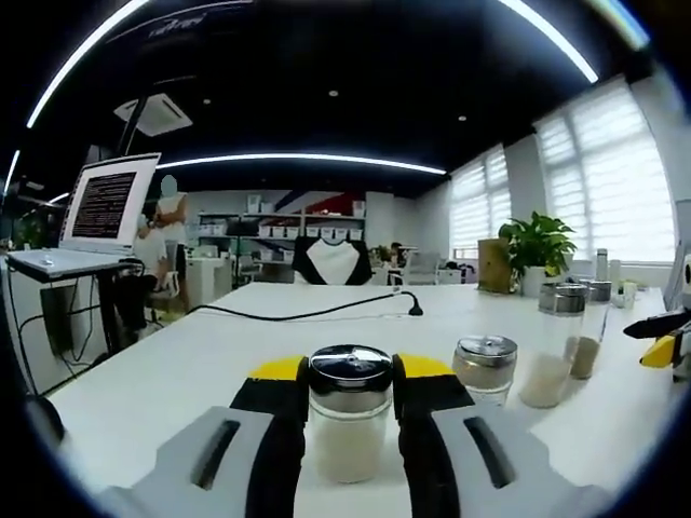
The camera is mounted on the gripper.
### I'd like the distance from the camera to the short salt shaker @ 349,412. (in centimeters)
8.7 cm

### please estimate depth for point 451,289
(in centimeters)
100.3 cm

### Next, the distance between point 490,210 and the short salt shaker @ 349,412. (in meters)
3.596 m

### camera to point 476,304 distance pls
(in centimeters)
64.0 cm

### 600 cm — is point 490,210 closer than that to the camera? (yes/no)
Yes

